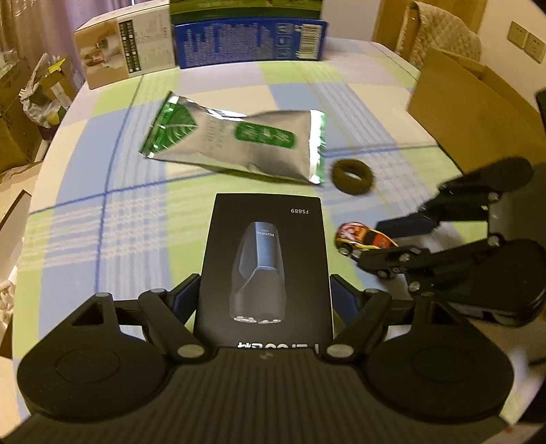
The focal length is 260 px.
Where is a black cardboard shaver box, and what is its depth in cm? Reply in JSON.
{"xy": [264, 293], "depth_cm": 13.2}
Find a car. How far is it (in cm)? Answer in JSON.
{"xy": [353, 236], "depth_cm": 20.0}
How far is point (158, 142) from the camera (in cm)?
25.0
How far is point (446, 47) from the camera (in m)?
0.534
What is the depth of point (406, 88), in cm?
41.2
